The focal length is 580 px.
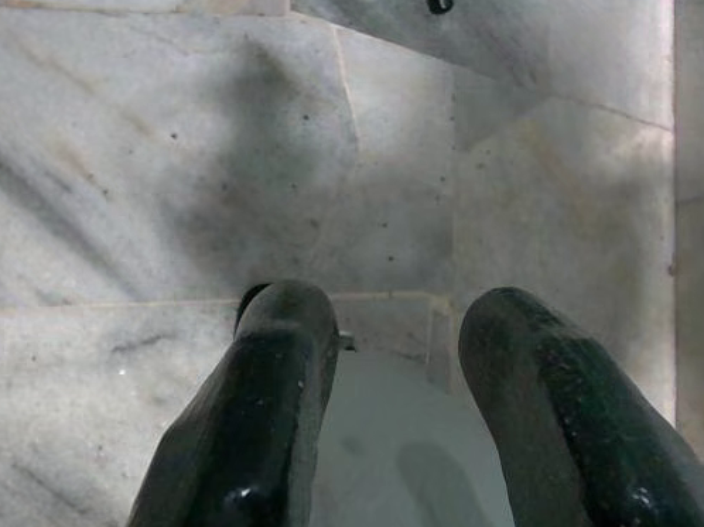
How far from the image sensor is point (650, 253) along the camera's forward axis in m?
0.710

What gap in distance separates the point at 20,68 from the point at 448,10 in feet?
1.565

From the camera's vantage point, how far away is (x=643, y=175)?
0.714m

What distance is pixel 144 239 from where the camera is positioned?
612 mm

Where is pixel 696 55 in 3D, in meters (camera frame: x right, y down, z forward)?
(0.422, -0.254, 0.689)

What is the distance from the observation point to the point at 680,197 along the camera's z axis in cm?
70.7

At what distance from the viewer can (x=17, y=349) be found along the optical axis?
1.936ft

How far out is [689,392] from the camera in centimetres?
68.6

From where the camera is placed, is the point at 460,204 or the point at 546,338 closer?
the point at 546,338

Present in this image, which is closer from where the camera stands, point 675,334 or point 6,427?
point 6,427

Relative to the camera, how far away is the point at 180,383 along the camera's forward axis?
0.611 metres

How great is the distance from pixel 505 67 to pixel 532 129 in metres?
0.082

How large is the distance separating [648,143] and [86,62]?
2.196ft

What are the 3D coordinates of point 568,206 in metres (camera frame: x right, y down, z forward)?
(0.266, -0.068, 0.694)

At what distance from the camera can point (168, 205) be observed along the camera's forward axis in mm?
617

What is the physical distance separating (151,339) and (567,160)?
52.6cm

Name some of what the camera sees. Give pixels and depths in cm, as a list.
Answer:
- marble floor [113, 133]: 61.3 cm

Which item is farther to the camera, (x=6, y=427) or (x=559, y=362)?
(x=6, y=427)
